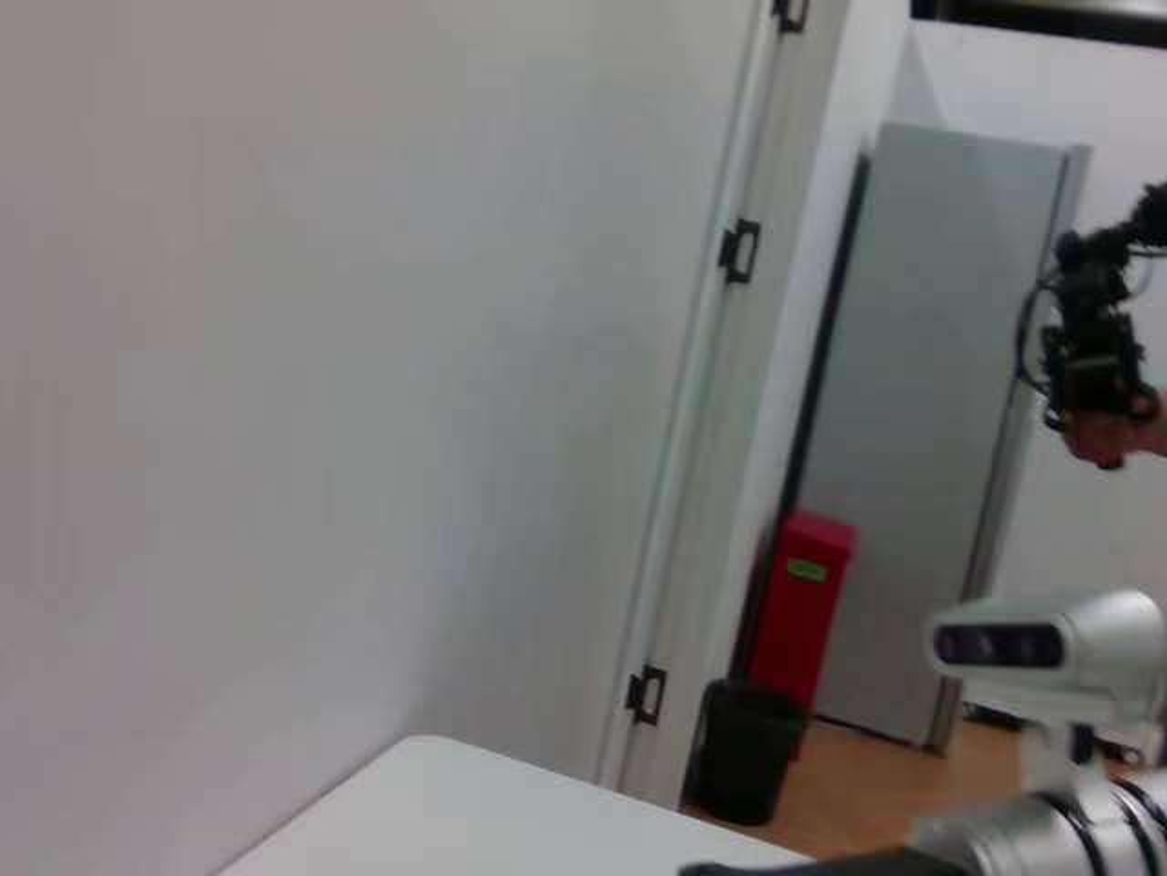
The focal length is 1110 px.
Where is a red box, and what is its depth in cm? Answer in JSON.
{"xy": [815, 546], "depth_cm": 258.6}
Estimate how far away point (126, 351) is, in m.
0.40
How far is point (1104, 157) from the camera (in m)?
3.00
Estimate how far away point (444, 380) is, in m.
0.67
